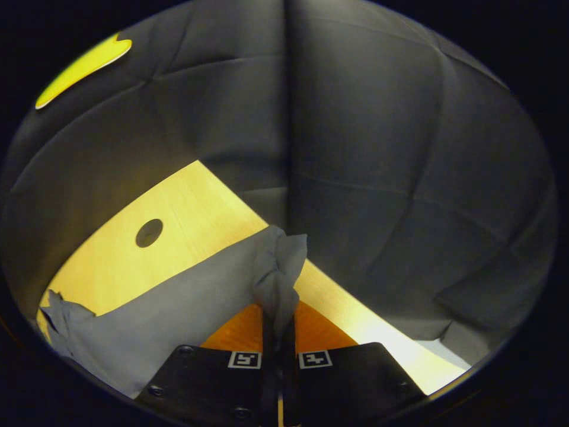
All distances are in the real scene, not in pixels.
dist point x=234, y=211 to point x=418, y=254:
0.475 meters.
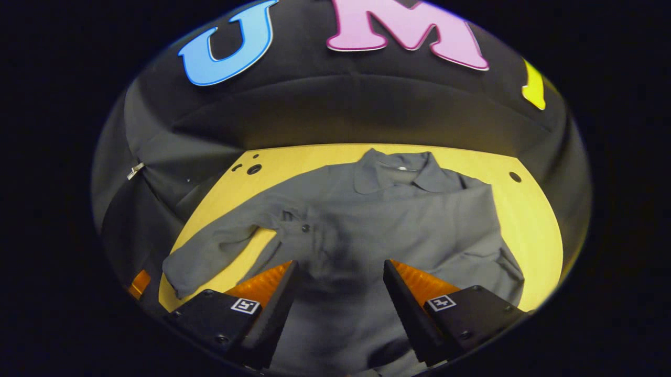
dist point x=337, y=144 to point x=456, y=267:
0.490 meters.
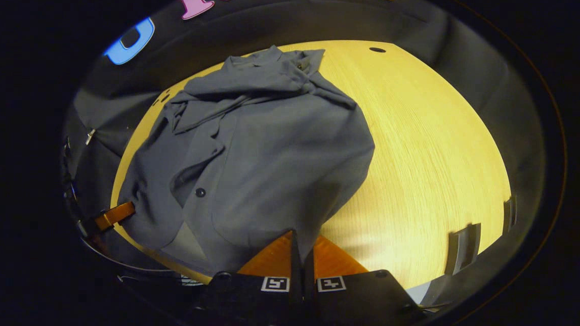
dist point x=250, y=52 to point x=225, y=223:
0.654 meters.
